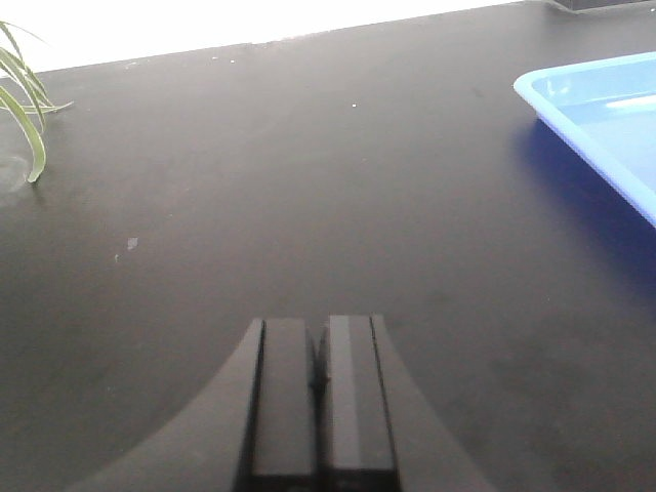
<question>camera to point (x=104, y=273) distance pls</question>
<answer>It's 35.9cm away.</answer>
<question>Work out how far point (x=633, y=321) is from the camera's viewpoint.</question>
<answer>Close to 26.5cm.</answer>
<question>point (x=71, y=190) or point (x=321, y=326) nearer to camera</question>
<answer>Pretty sure it's point (x=321, y=326).</answer>
